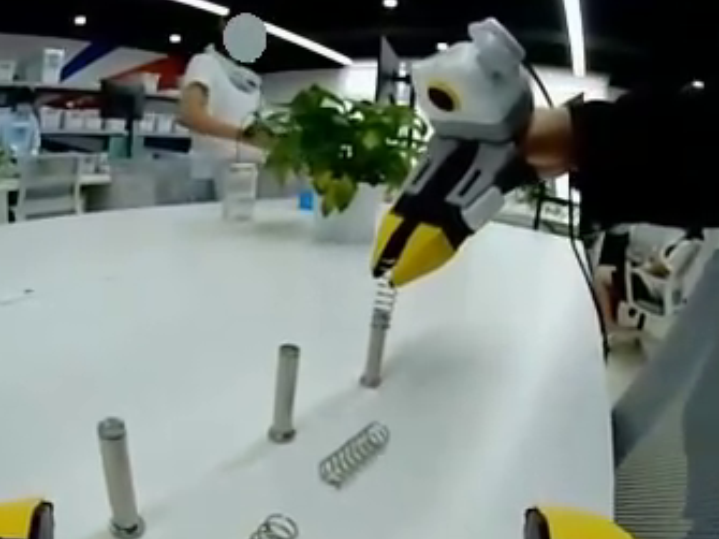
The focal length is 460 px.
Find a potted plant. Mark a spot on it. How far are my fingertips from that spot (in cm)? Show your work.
Where the fingertips would meet: pixel (314, 514), depth ≈ 11.6 cm
Potted plant: pixel (355, 149), depth ≈ 85.1 cm
Forward = object depth - fingertip depth = 85.1 - 11.6 = 73.5 cm
Right of the fingertips ≈ 10.2 cm
Down from the fingertips ≈ -35.5 cm
Straight-line distance = sqrt(forward^2 + right^2 + down^2) = sqrt(73.5^2 + 10.2^2 + (-35.5)^2) = 82.3 cm
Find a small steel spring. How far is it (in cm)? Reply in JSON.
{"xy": [368, 443], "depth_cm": 26.0}
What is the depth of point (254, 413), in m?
0.291
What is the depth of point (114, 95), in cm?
357.4
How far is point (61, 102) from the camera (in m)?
4.520
